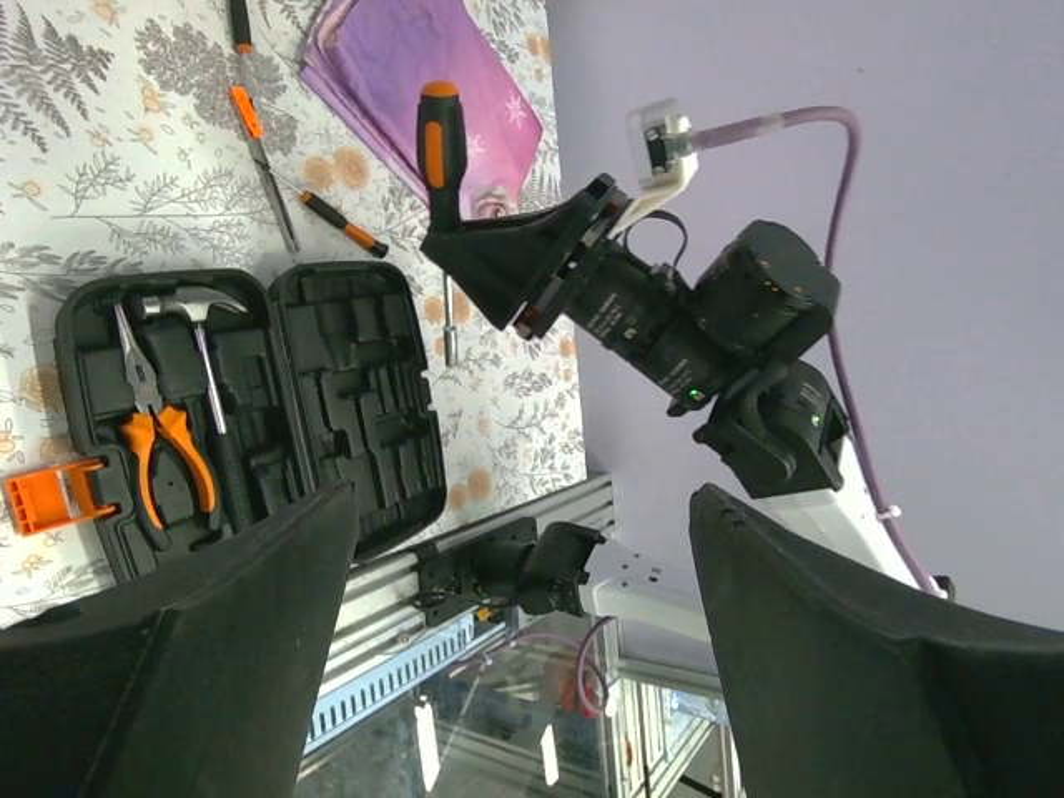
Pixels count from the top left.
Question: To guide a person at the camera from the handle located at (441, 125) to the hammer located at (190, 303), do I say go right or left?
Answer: Left

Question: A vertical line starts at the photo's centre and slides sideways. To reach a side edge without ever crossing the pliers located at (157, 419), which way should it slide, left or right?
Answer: Right

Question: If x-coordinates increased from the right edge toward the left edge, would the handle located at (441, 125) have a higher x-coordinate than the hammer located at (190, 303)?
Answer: No

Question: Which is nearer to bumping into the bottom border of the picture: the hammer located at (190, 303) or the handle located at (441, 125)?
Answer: The hammer

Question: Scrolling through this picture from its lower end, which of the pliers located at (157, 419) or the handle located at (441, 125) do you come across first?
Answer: The pliers

